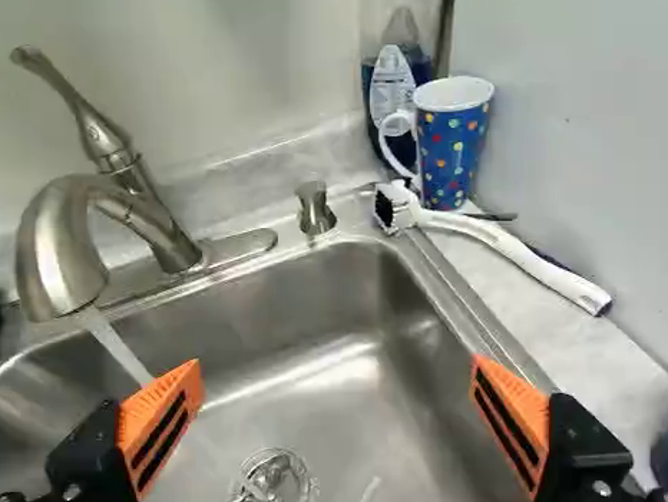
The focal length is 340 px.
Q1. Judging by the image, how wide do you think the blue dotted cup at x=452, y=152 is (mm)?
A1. 123

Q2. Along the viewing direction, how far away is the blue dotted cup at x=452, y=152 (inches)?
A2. 15.5

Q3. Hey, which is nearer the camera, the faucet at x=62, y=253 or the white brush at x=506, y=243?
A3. faucet

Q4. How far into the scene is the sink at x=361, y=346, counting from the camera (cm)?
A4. 55.4

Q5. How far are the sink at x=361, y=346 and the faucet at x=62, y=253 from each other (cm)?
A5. 42.4

